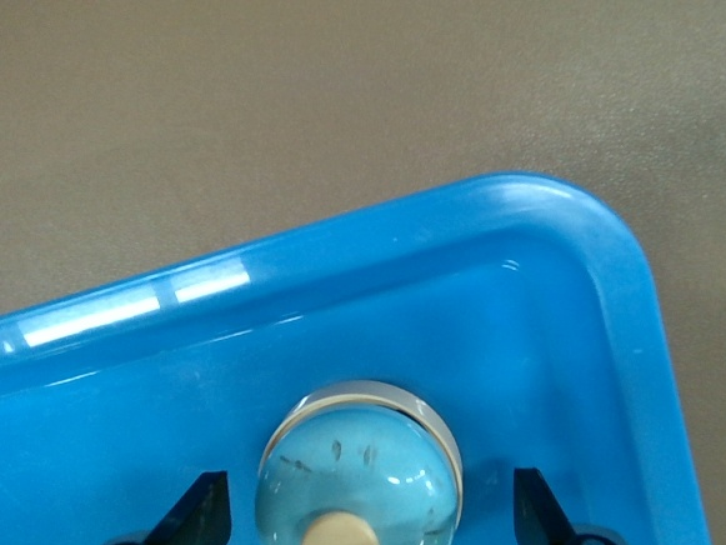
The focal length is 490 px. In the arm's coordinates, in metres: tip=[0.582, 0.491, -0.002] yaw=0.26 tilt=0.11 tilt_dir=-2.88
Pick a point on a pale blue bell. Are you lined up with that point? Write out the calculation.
Pale blue bell: pixel (360, 484)
Spot straight below the gripper: (371, 478)
Gap right in the image ≈ 0.005 m, ignoring height (the point only appears left of the landing spot because of the viewpoint)
Gap up in the image ≈ 0.017 m
Image right, in the arm's axes = (cos(yaw), sin(yaw)) = (cos(0.26), sin(0.26)) = (0.966, 0.257)
Image up, in the arm's axes = (-sin(yaw), cos(yaw)) = (-0.257, 0.966)
Move = gap right × image right + gap up × image up = 0.005 × (0.966, 0.257) + 0.017 × (-0.257, 0.966) = (0.000, 0.018) m
New position = tip + move = (0.582, 0.491) + (0.000, 0.018) = (0.582, 0.509) m
Distance to move = √(0.000² + 0.018²) = 0.018 m
Lined up (within 0.02 m)? 0.018 < 0.02, so yes
